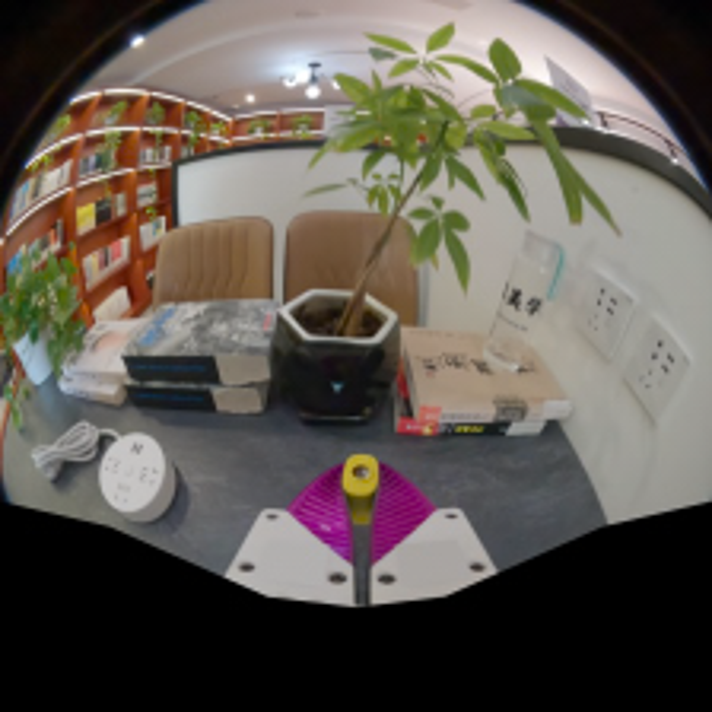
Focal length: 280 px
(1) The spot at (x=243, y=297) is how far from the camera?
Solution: 76.0cm
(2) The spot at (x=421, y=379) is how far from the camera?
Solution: 31.5cm
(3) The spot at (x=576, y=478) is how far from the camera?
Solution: 24.5cm
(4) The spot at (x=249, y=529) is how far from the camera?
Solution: 20.2cm
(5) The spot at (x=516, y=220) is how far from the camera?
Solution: 42.0cm
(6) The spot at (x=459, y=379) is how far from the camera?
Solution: 32.1cm
